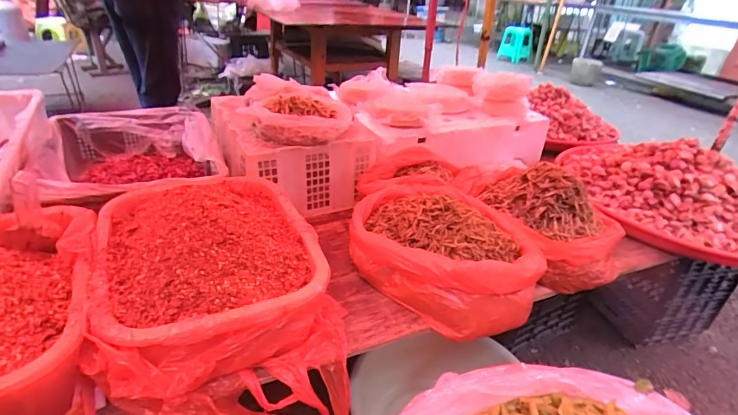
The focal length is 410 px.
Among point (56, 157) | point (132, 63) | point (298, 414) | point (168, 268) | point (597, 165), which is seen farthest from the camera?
point (132, 63)

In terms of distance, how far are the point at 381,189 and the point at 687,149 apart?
33.03 inches

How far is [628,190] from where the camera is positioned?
107.0 cm

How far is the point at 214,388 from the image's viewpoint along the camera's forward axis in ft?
1.821

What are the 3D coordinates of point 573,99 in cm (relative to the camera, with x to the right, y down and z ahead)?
(74.3, -39.0, 149.3)

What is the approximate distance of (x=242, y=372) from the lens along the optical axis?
580mm

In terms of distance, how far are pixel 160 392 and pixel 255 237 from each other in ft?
0.755

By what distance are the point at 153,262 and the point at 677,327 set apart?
57.69 inches

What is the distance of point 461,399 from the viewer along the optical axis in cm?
47.6

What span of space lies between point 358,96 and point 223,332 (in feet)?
2.720

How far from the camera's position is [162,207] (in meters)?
0.654

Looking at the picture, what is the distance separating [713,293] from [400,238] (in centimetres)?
109.6

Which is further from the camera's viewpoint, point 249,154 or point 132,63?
point 132,63

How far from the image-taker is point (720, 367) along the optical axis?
1.264m

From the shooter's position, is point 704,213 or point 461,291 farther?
point 704,213

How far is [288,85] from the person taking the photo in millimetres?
1095

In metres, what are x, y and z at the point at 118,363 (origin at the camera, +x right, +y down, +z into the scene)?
(-0.284, 0.177, 0.468)

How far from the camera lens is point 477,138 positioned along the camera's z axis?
113.7cm

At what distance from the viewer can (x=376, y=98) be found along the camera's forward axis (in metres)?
1.140

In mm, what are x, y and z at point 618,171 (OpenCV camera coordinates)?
(682, -98, 1127)

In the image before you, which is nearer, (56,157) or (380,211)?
(380,211)

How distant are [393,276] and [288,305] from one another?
0.791ft

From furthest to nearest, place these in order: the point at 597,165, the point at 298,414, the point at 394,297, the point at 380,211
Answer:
the point at 597,165, the point at 380,211, the point at 394,297, the point at 298,414
